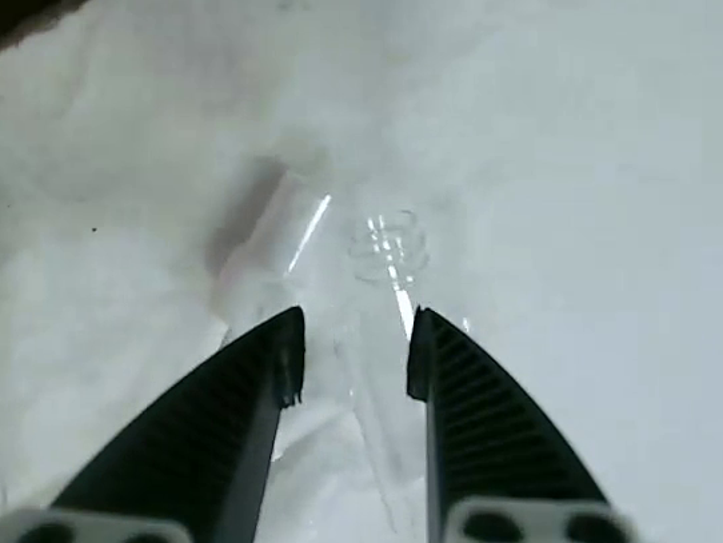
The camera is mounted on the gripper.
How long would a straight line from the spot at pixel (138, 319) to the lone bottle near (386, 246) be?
7.4 cm
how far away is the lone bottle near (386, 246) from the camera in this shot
18.2 cm
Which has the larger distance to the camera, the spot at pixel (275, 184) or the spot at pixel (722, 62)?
the spot at pixel (722, 62)
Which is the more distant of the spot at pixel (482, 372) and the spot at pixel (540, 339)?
the spot at pixel (540, 339)
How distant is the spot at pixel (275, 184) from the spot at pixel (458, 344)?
6.9 cm
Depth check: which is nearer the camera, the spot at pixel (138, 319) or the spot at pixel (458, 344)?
the spot at pixel (458, 344)
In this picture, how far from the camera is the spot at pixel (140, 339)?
16.7 cm
